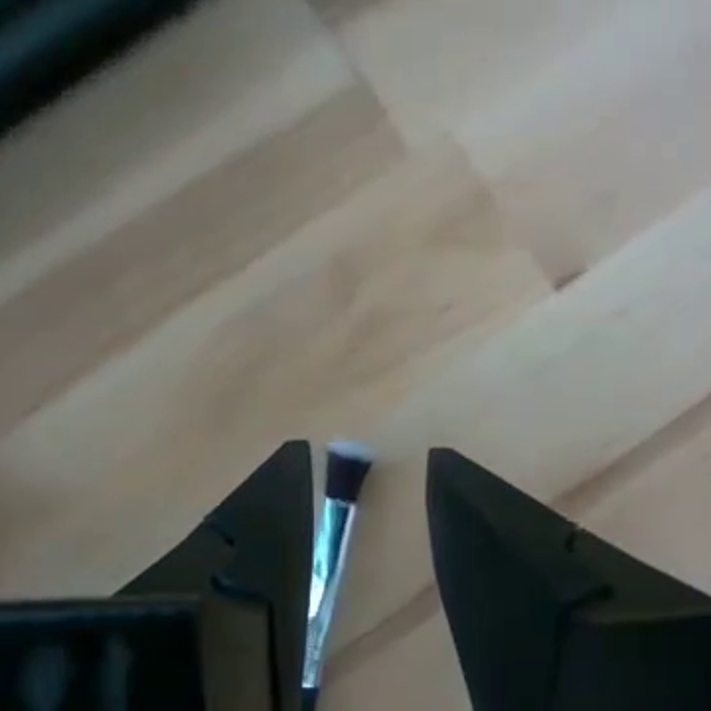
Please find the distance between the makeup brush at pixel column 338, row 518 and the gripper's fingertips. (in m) 0.033 m
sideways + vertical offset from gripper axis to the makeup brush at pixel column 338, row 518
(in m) left 0.006 m; down 0.024 m
